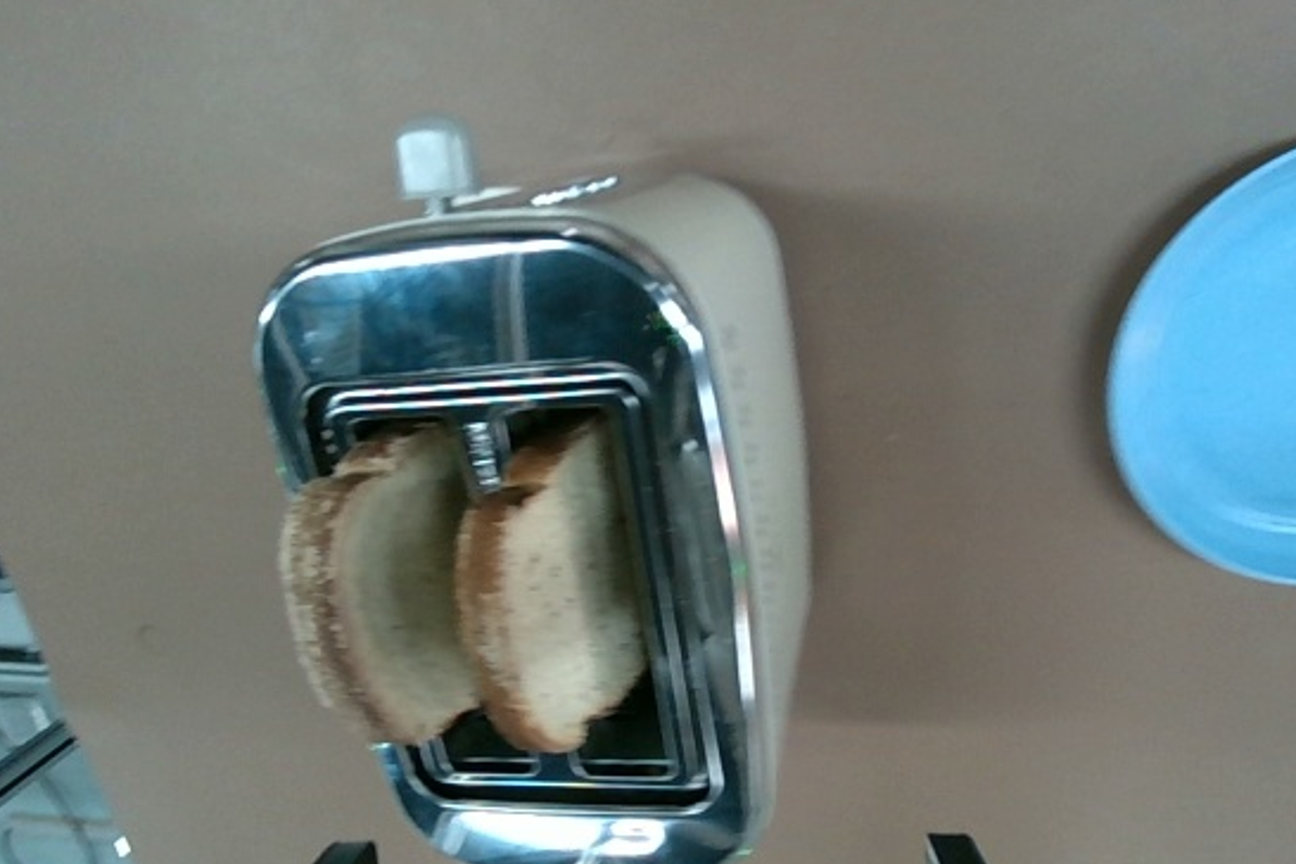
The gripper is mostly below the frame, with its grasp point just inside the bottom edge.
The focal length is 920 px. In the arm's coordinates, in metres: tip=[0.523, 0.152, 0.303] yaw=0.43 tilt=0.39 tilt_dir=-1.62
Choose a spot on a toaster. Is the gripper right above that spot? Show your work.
Toaster: at (618, 297)
Where the gripper would land: (815, 371)
Offset right in the picture ~ -0.041 m
Offset up in the picture ~ 0.072 m
Picture right, in the arm's axes = (cos(yaw), sin(yaw)) = (cos(0.43), sin(0.43)) = (0.909, 0.417)
Picture up, in the arm's axes = (-sin(yaw), cos(yaw)) = (-0.417, 0.909)
Move = offset right * picture right + offset up * picture up = -0.041 * (0.909, 0.417) + 0.072 * (-0.417, 0.909) = (-0.067, 0.048) m
Target = tip + move = (0.523, 0.152) + (-0.067, 0.048) = (0.456, 0.200) m
Length of the move = sqrt((-0.067)**2 + 0.048**2) = 0.082 m
Lined up (within 0.02 m)? 0.082 >= 0.02, so no
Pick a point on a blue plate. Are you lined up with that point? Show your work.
Blue plate: at (1292, 345)
Where the gripper would land: (815, 371)
Offset right in the picture ~ 0.206 m
Offset up in the picture ~ 0.021 m
Picture right, in the arm's axes = (cos(yaw), sin(yaw)) = (cos(0.43), sin(0.43)) = (0.909, 0.417)
Picture up, in the arm's axes = (-sin(yaw), cos(yaw)) = (-0.417, 0.909)
Move = offset right * picture right + offset up * picture up = 0.206 * (0.909, 0.417) + 0.021 * (-0.417, 0.909) = (0.178, 0.105) m
Target = tip + move = (0.523, 0.152) + (0.178, 0.105) = (0.701, 0.257) m
Length of the move = sqrt(0.178**2 + 0.105**2) = 0.207 m
Lined up (within 0.02 m)? 0.207 >= 0.02, so no
